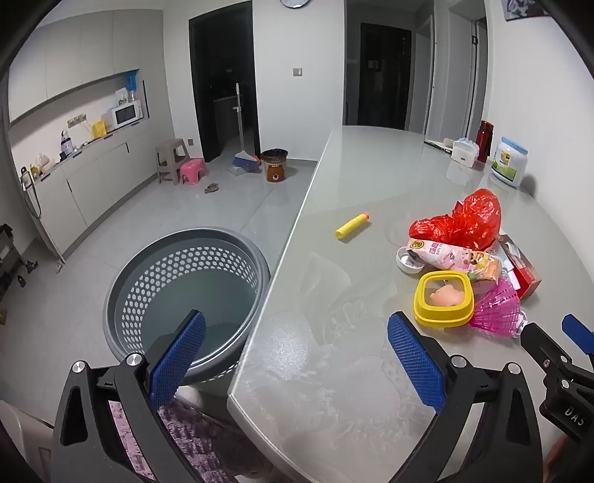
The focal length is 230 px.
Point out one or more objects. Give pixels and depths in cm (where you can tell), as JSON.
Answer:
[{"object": "counter", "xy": [74, 175]}, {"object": "yellow foam dart", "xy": [352, 225], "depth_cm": 31.6}, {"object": "broom", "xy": [243, 160], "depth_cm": 218.0}, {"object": "brown bin", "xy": [275, 164], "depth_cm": 198.7}, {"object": "grey perforated basket", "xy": [186, 297], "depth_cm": 41.4}]

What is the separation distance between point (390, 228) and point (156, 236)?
174.2 cm

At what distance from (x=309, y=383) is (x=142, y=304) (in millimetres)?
331

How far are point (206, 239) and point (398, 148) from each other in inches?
26.09

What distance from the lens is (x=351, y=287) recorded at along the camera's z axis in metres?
0.250

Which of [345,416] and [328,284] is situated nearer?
[345,416]

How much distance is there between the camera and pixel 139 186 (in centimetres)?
213.7

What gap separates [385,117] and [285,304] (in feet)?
12.282

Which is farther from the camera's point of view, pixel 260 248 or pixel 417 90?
pixel 417 90

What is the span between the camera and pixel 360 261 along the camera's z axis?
28.1 cm

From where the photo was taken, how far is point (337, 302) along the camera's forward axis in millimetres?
236

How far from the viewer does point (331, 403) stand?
15.6cm

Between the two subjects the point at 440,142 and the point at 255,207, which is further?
the point at 255,207

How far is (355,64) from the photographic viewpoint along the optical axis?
2385 mm

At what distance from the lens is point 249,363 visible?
184mm

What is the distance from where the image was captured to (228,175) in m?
2.281

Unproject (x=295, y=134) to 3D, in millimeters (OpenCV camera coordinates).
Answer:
(-27, -1215, 2214)

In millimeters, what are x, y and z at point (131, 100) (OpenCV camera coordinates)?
(-1894, -1681, 1643)
